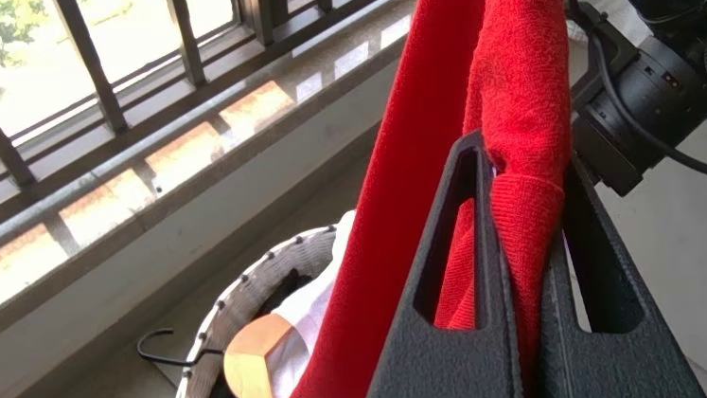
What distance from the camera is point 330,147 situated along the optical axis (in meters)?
1.194

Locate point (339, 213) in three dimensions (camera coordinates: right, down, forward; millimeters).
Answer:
(-22, 28, 1236)

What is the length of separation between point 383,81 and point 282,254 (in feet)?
1.702

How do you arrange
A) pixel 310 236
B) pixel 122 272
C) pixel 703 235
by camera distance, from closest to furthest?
pixel 310 236 → pixel 122 272 → pixel 703 235

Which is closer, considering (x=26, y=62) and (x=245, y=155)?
(x=26, y=62)

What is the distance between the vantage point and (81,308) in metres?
0.940

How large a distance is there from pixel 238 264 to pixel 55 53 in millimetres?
483

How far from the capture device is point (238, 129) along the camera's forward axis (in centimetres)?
99.1

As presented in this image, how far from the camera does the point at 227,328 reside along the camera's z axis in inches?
29.70

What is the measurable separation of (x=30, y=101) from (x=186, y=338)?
452 millimetres

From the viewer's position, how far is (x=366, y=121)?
4.061 ft

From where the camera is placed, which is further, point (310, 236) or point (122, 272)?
point (122, 272)

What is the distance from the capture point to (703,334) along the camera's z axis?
3.529ft

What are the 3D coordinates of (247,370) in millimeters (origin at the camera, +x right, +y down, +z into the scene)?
(-111, 186, 706)

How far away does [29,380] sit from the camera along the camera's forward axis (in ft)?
3.142

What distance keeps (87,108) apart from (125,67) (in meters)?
0.078

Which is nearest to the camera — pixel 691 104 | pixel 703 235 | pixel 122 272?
pixel 691 104

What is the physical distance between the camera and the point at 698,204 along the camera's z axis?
1250mm

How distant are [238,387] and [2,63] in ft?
1.571

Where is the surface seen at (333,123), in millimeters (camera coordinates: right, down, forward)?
(-32, -139, 1148)

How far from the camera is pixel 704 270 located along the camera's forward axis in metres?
1.156

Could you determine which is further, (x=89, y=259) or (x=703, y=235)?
(x=703, y=235)

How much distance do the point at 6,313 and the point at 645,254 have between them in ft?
3.501
